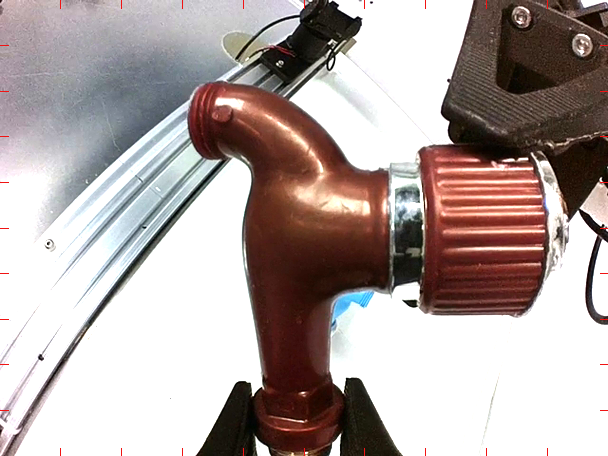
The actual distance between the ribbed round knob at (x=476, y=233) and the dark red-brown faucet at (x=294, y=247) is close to 35 mm.
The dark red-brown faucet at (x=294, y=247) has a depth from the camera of 65 mm.
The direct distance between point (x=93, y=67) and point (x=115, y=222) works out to 227 mm.
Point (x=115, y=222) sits 302 mm from the camera.
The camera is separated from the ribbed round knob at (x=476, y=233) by 54 mm.
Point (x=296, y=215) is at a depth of 65 mm.
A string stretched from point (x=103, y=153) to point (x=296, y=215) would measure 341 mm.
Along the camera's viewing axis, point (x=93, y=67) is 339 mm out.
